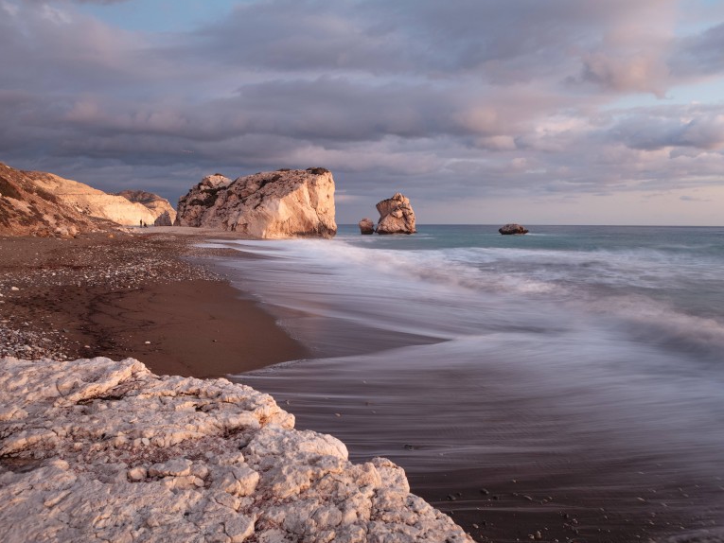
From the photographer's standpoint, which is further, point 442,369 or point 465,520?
point 442,369

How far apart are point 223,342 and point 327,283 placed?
8.28 meters

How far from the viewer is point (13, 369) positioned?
10.3 feet

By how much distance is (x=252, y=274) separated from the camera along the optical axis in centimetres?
1484

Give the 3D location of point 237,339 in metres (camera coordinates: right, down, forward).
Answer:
(-1.70, 0.92, 6.61)

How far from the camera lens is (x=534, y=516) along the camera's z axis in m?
2.89

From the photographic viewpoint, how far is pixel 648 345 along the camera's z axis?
330 inches

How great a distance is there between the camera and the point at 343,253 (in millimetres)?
31890

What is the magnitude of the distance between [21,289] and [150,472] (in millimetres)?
7622

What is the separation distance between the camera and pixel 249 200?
179ft

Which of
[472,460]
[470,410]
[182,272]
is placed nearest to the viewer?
[472,460]

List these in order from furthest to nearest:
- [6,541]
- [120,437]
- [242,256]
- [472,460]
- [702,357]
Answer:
[242,256] > [702,357] > [472,460] > [120,437] > [6,541]

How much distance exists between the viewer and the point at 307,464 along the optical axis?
2353 mm

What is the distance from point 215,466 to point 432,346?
517 centimetres

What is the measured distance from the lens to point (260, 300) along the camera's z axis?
32.6ft

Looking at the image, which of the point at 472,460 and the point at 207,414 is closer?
the point at 207,414

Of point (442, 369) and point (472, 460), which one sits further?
point (442, 369)

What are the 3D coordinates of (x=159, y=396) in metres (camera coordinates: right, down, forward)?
(-1.25, 0.77, 2.99)

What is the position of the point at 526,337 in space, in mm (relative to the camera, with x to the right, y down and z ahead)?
(2879, 1151, 8495)

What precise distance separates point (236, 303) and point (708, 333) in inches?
352

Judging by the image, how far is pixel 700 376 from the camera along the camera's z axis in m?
6.59

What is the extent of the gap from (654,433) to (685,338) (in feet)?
18.4

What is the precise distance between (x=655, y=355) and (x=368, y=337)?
4.56 m
